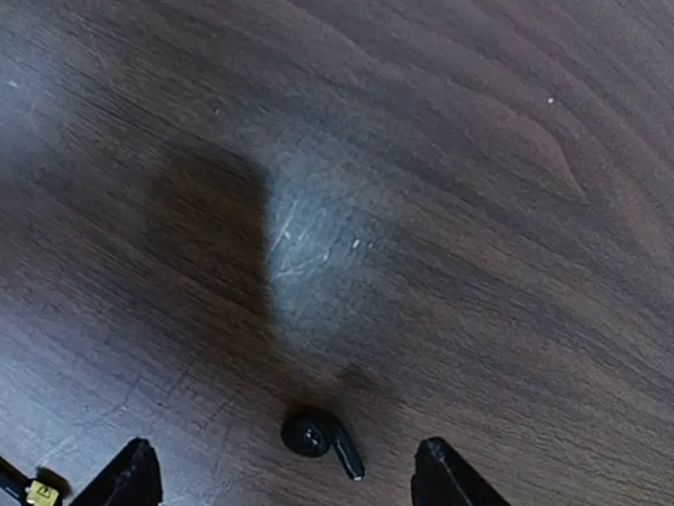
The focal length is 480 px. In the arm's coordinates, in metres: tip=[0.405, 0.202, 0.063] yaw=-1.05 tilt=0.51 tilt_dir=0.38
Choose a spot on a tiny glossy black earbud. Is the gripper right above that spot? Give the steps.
Tiny glossy black earbud: at (310, 432)
Going straight down, the gripper lands at: (273, 399)
Gap right in the picture ≈ 0.011 m
Gap up in the picture ≈ -0.009 m
Picture right, in the arm's axes = (cos(yaw), sin(yaw)) = (cos(-1.05), sin(-1.05)) = (0.498, -0.867)
Picture up, in the arm's axes = (-sin(yaw), cos(yaw)) = (0.867, 0.498)
Move = gap right * picture right + gap up * picture up = 0.011 * (0.498, -0.867) + (-0.009) * (0.867, 0.498) = (-0.002, -0.014) m
New position = tip + move = (0.405, 0.202) + (-0.002, -0.014) = (0.403, 0.188) m
Distance to move = sqrt((-0.002)^2 + (-0.014)^2) = 0.014 m
Lined up (within 0.02 m)? 0.014 < 0.02, so yes
